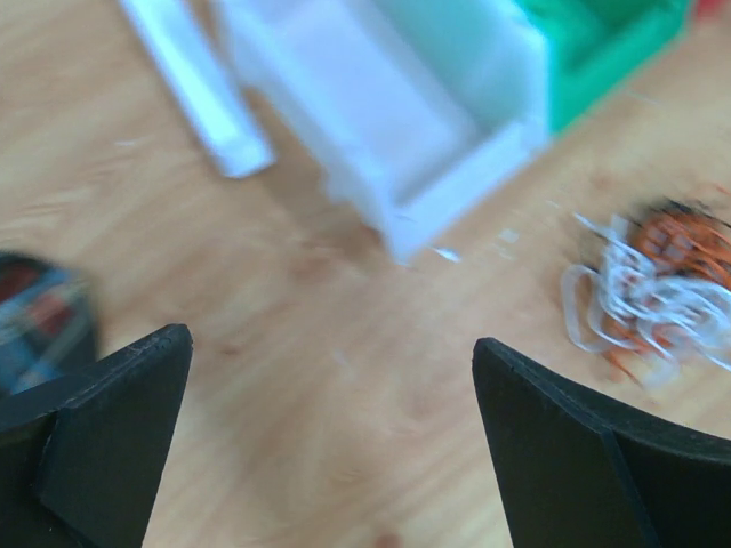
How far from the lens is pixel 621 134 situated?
1.125ft

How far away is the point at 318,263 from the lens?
0.969ft

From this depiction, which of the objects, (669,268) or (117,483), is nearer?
(117,483)

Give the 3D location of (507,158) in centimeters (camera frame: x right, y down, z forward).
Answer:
(8.0, -6.6, 28.5)

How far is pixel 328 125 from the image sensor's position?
0.228 m

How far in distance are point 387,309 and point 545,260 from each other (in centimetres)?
10.7

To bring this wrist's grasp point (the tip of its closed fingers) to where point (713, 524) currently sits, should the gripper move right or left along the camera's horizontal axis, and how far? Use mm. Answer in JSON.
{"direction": "right", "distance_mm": 51}

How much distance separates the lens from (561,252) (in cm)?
32.3

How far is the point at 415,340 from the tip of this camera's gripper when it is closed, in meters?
0.156

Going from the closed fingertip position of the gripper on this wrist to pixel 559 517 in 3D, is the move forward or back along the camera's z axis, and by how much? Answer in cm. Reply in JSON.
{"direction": "back", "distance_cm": 5.6}

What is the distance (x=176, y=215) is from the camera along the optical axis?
285 millimetres

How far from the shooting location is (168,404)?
0.128 meters

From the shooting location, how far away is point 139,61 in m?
0.295

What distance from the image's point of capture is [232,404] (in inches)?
10.83

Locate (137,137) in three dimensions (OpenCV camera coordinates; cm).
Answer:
(-13.7, -8.2, 28.8)

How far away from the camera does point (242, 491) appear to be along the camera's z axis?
26.9 centimetres

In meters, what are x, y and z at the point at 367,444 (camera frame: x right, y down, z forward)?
(0.001, 0.099, 0.285)

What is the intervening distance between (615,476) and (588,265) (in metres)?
0.273

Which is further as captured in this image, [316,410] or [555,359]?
[555,359]

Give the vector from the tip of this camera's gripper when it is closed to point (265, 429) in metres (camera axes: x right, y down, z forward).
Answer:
(-0.046, 0.069, 0.127)

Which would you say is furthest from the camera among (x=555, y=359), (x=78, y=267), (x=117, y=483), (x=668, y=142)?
(x=668, y=142)

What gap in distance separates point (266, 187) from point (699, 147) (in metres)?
0.296

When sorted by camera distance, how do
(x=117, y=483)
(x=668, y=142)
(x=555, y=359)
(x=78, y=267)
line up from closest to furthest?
1. (x=117, y=483)
2. (x=78, y=267)
3. (x=555, y=359)
4. (x=668, y=142)

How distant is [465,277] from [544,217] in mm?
67

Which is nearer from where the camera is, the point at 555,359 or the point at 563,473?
the point at 563,473

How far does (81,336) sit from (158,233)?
0.233 feet

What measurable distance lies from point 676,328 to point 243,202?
0.849 feet
